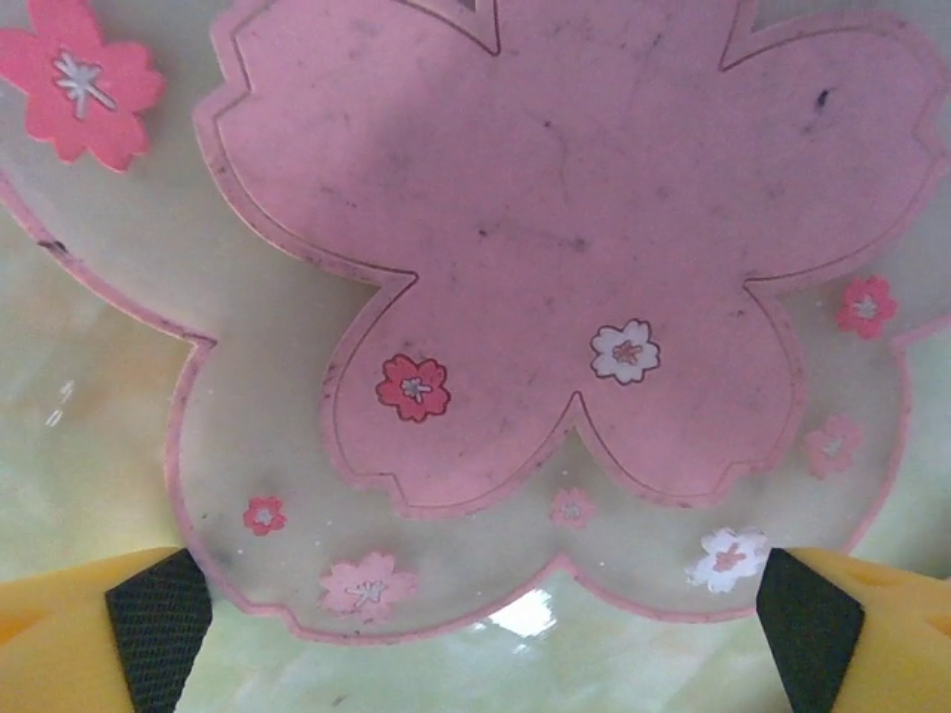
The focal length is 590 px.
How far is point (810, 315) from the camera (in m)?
0.091
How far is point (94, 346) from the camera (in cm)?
7.9
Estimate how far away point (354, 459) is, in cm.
8.9
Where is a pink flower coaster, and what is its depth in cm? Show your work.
Pixel: (86, 88)
Edge pixels: (36, 138), (107, 45)
Span in pixels = sqrt((107 - 36)^2 + (138 - 45)^2) = 117 px
Physical span ≈ 1.4 cm
Distance from the camera = focal length * physical span / span in pixels = 590 * 1.4 / 117 = 7.1 cm
